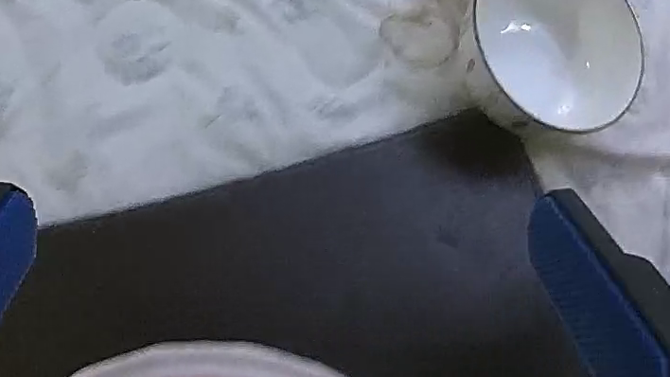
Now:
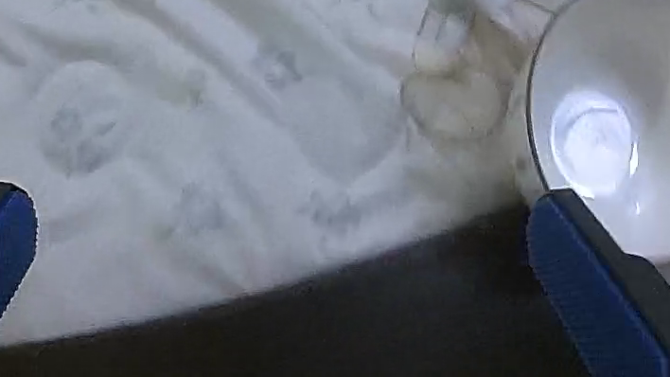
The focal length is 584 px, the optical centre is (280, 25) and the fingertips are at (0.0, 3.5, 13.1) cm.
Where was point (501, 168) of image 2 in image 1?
[455, 82]
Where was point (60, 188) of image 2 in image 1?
[119, 93]
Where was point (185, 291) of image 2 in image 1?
[223, 166]
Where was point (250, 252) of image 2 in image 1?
[274, 136]
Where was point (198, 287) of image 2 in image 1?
[233, 163]
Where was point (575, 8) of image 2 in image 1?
out of view
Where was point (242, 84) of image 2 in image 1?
[264, 19]
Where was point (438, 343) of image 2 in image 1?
[416, 210]
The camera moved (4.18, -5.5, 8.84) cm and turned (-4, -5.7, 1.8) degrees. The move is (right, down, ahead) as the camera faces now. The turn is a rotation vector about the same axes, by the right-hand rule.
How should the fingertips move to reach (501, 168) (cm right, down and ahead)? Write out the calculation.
Match in image 1: (455, 82)
Lens distortion: significant, but it mostly cancels in the depth
Corrected for the turn = (455, 82) rotated by (4, 5.7, -1.8) degrees = (521, 36)
Parallax in y = 36 − 168 = -132 px
Pixels from centre = 36 − 25 = 11 px
Depth = (focal length × move down − pixels from centre × move ahead) ÷ parallax = (584 × (-5.5) − 11 × 8.84) ÷ (-132) = (-3212 − 97.24) ÷ (-132) = -3309.24 ÷ (-132) = 25.1 cm
Right of the camera ≈ 10.2 cm
Down from the camera ≈ 6.6 cm
Offset = (right, down, depth) − fingertips = (10.2, 6.6, 25.1) − (0.0, 3.5, 13.1) = (10.2, 3.1, 12.0) cm
If I closed now, would that point be between the fingertips? no
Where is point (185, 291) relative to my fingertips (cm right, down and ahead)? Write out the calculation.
Match in image 1: (223, 166)
Lens distortion: too large to triangulate
Depth by eye ≈ 22.3 cm
Right of the camera ≈ -3.9 cm
Down from the camera ≈ 11.0 cm
Offset = (right, down, depth) − fingertips = (-3.9, 11.0, 22.3) − (0.0, 3.5, 13.1) = (-3.9, 7.5, 9.2) cm
If I closed now, would that point be between the fingertips? no
